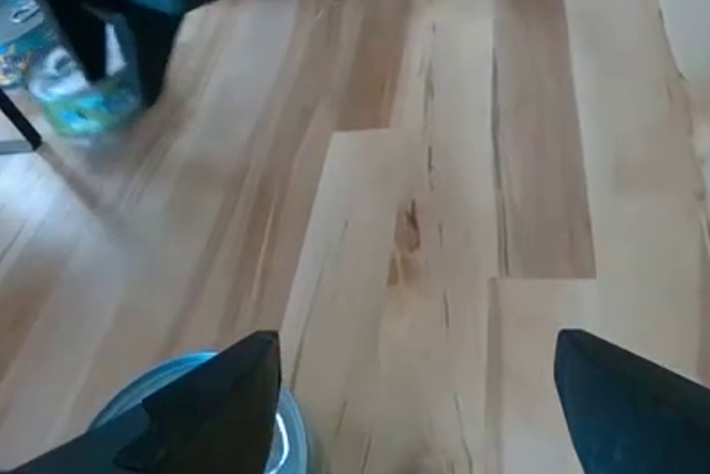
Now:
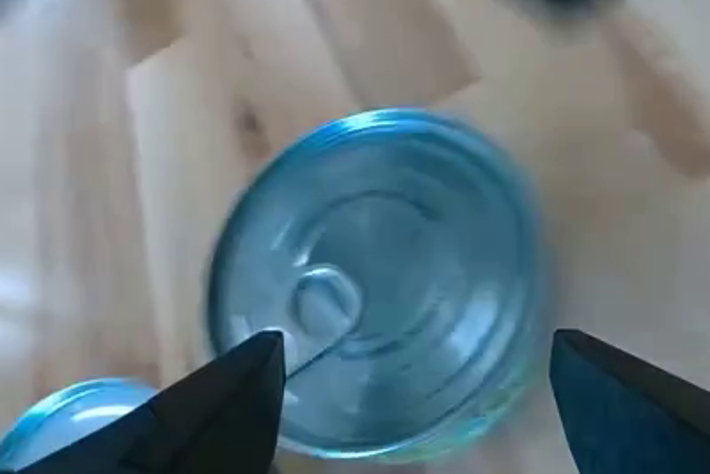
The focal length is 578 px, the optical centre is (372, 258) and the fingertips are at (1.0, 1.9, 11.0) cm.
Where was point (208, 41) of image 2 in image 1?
[405, 140]
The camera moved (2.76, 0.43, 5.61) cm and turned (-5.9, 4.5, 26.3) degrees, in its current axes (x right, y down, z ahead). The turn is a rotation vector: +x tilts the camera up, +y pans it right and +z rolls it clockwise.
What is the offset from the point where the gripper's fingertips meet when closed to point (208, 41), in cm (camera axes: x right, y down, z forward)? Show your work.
Same point in image 1: (405, 140)
Lens distortion: small
Corrected for the turn = (405, 140) rotated by (5.9, -4.5, -26.3) degrees = (290, 86)
Shift in x = 290 - 208 = 82 px
Pixels from centre = 290 - 372 = -82 px
Depth = (focal length * move right - pixels from centre * move ahead) / shift = (578 * 2.76 - (-82) * 5.61) / 82 = (1595.28 - (-460.02)) / 82 = 2055.3 / 82 = 25.1 cm
Right of the camera = (x - centre x) * depth / focal length = (208 - 372) * 25.1 / 578 = -7.1 cm
Down from the camera = (y - centre y) * depth / focal length = (41 - 258) * 25.1 / 578 = -9.4 cm
From the fingertips = (right, down, depth) - fingertips = (-7.1, -9.4, 25.1) - (1.0, 1.9, 11.0) = (-8.1, -11.3, 14.1) cm
Between the fingers? no
